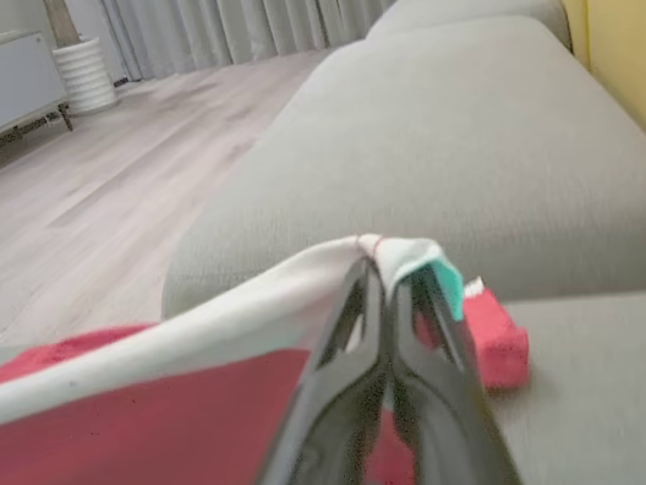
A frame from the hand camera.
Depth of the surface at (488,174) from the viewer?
61.3 centimeters
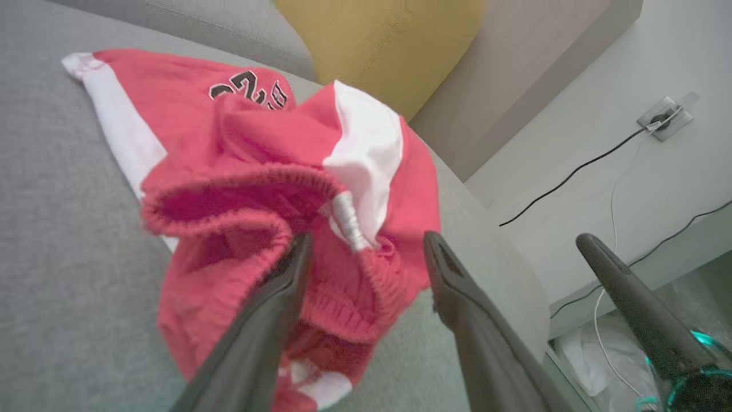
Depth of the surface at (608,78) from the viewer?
78.8 centimeters
